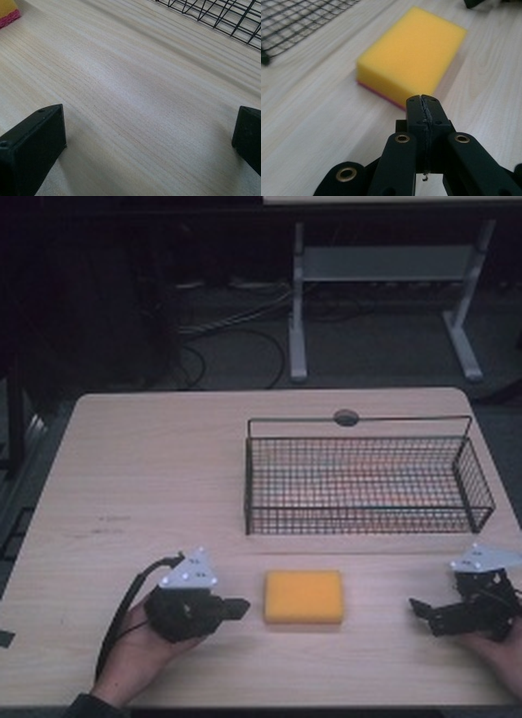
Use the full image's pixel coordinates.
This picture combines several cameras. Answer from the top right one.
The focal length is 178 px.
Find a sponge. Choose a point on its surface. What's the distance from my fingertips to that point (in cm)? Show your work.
Where the fingertips would meet: pixel (420, 109), depth ≈ 11.4 cm
Sponge: pixel (412, 52), depth ≈ 16.5 cm
Ahead = object depth − fingertip depth = 16.5 − 11.4 = 5.1 cm
Right of the fingertips ≈ -0.3 cm
Down from the fingertips ≈ -5.0 cm
Total distance = √(ahead² + right² + down²) = √(5.1² + (-0.3)² + (-5.0)²) = 7.1 cm
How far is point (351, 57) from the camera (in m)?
0.189
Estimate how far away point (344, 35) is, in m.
0.204
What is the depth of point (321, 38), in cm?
19.6
